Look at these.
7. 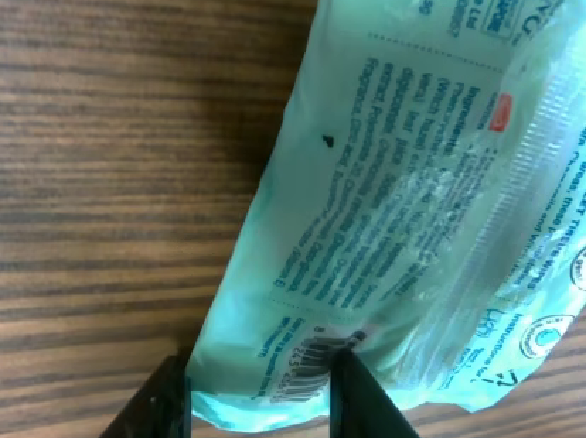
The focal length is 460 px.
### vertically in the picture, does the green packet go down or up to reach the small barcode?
Down

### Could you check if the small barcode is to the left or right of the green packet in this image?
Left

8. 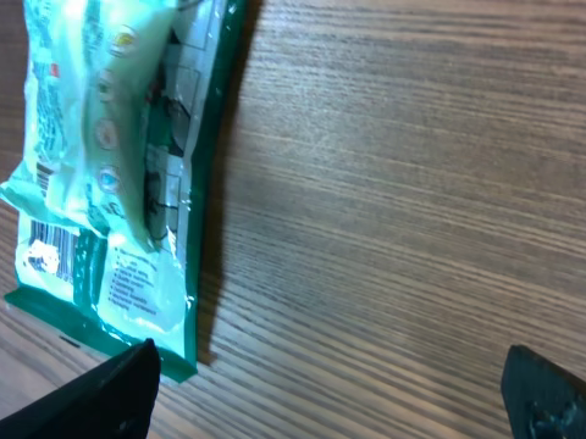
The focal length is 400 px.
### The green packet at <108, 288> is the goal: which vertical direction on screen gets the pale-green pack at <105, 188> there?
Down

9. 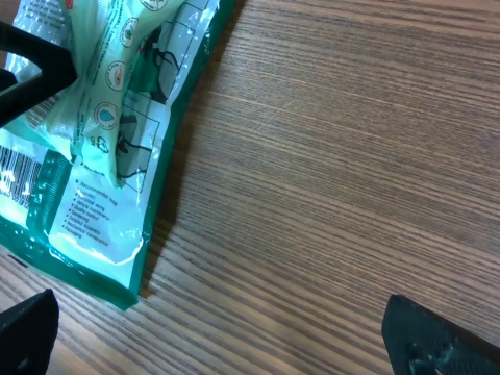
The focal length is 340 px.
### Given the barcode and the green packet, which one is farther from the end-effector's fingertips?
The barcode

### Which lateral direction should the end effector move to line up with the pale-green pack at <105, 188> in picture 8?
Left

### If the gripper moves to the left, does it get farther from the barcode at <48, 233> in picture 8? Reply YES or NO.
NO

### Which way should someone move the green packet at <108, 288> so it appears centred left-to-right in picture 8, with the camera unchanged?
Right

